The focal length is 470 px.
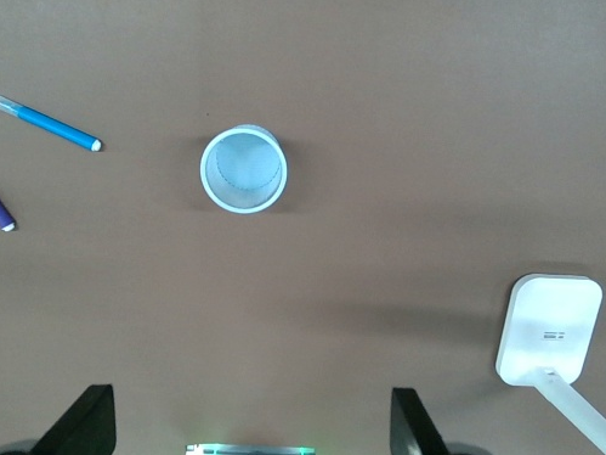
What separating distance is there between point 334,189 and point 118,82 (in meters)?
0.289

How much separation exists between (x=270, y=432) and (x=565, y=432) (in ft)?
1.483

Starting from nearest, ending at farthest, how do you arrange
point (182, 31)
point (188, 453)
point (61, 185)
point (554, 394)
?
point (182, 31)
point (61, 185)
point (554, 394)
point (188, 453)

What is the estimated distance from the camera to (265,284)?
62.9cm

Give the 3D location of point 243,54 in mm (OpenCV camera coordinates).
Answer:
(-69, -201, 544)

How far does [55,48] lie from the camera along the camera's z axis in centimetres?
53.1

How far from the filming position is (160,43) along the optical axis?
1.757 ft

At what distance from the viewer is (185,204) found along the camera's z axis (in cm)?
59.2

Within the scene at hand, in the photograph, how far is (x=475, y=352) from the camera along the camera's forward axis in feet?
2.217

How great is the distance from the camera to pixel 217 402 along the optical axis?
680 mm

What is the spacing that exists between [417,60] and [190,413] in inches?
22.49

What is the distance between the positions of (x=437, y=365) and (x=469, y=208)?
0.233 meters

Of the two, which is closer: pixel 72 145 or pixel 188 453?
pixel 72 145

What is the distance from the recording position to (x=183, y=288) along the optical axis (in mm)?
625

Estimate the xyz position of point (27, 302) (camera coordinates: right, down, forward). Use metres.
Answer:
(-0.373, 0.101, 0.620)

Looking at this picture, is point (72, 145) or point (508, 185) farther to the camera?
point (508, 185)

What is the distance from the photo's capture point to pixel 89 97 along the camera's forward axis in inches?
21.62

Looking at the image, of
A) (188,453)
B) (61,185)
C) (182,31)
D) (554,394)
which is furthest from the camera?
(188,453)

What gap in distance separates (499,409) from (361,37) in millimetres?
566

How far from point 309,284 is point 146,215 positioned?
0.754ft

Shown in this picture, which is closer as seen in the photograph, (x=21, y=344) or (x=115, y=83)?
(x=115, y=83)

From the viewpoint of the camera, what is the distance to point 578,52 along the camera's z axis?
0.562m

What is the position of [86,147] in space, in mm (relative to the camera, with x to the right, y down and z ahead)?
(-262, -96, 559)
